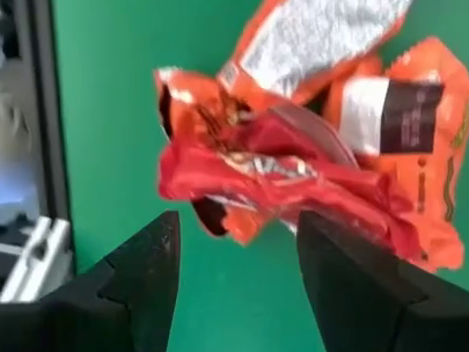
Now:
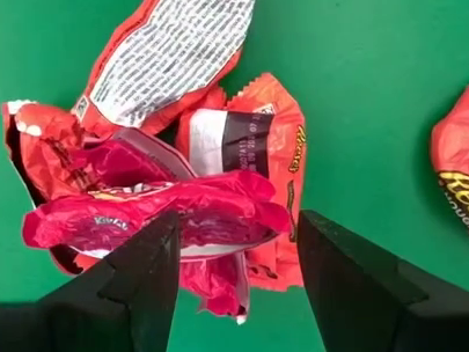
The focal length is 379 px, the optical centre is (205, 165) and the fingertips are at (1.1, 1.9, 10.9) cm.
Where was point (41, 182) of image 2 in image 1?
[187, 147]
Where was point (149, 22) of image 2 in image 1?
out of view
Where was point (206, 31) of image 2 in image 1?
out of view
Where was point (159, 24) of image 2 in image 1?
out of view
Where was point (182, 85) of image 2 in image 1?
[338, 50]
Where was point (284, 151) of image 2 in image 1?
[447, 123]
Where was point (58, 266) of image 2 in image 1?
[203, 227]
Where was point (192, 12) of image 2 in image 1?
out of view
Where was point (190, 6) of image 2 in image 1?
out of view
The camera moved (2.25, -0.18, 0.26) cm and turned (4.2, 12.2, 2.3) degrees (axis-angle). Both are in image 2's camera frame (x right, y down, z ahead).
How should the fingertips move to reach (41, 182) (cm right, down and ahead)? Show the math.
In image 1: (187, 147)
Lens distortion: small
Corrected for the turn = (187, 147) rotated by (-4.2, -12.2, -2.3) degrees = (104, 177)
Parallax in x = 104 - 41 = 63 px
Pixels from centre = 104 - 205 = -101 px
Depth = (focal length * move right - pixels from centre * move ahead) / parallax = (379 * 2.25 - (-101) * 0.26) / 63 = (852.75 - (-26.26)) / 63 = 879.01 / 63 = 14.0 cm
Right of the camera = (x - centre x) * depth / focal length = (41 - 205) * 14.0 / 379 = -6.1 cm
Down from the camera = (y - centre y) * depth / focal length = (182 - 165) * 14.0 / 379 = 0.6 cm
Offset = (right, down, depth) - fingertips = (-6.1, 0.6, 14.0) - (1.1, 1.9, 10.9) = (-7.2, -1.3, 3.1) cm
Between the fingers? no
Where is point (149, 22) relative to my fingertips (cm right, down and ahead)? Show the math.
In image 1: out of view, so can't triangulate
Depth by eye: about 12.8 cm
Right of the camera = (x - centre x) * depth / focal length = (149 - 205) * 12.8 / 379 = -1.9 cm
Down from the camera = (y - centre y) * depth / focal length = (22 - 165) * 12.8 / 379 = -4.8 cm
Offset = (right, down, depth) - fingertips = (-1.9, -4.8, 12.8) - (1.1, 1.9, 10.9) = (-3.0, -6.7, 1.9) cm
Between the fingers? no
